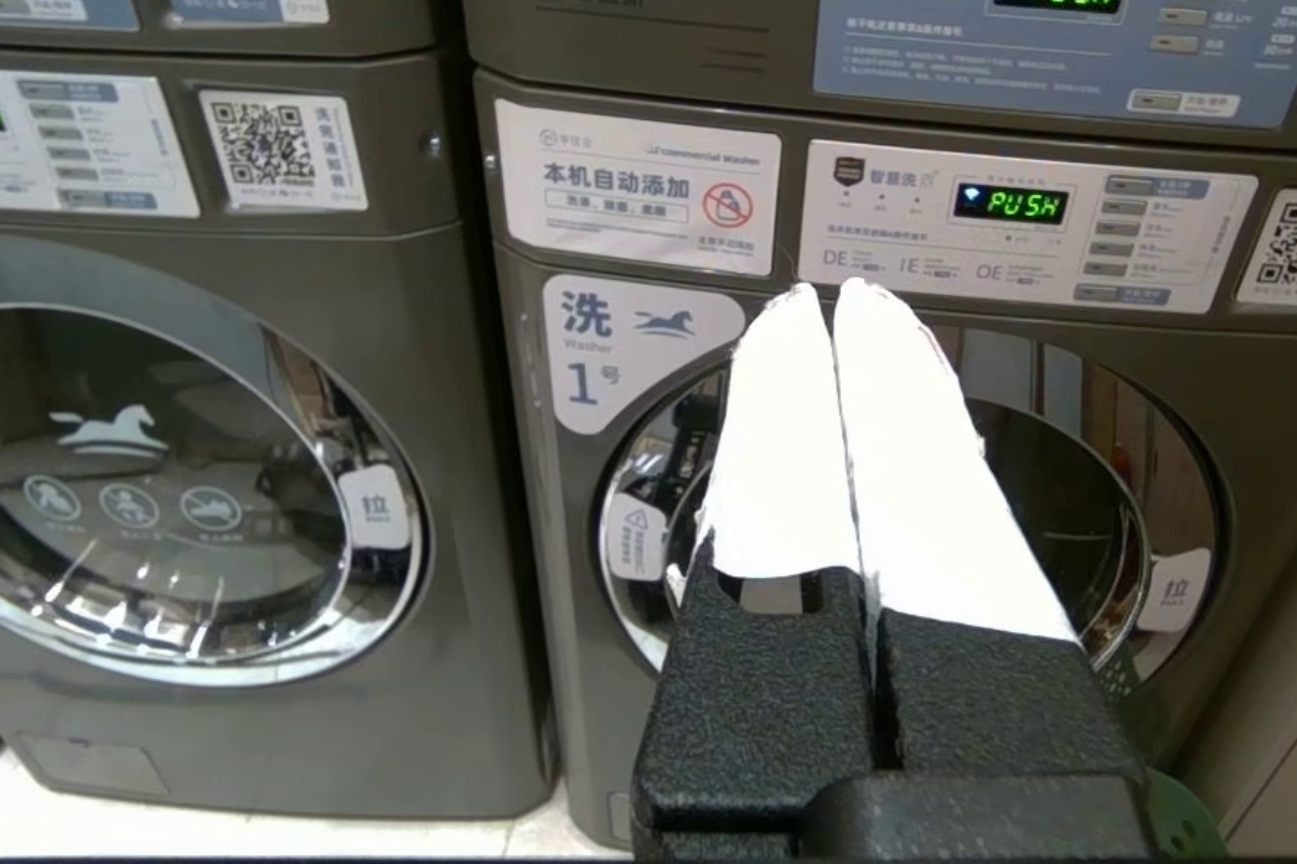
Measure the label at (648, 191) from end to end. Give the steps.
Physical size ~ 18.9 cm
Edge pixels: (503, 173), (775, 207)
Size in the image = sqrt((775 - 503)**2 + (207 - 173)**2) = 274 px
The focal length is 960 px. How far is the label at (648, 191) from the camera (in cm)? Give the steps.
Depth = focal length * physical size / size in the image = 960 * 18.9 / 274 = 66.2 cm
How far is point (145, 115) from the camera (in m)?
0.646
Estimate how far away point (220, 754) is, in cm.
112.2
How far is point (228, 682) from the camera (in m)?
1.017
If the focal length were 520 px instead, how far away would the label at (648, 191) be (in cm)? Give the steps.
Depth = focal length * physical size / size in the image = 520 * 18.9 / 274 = 35.9 cm
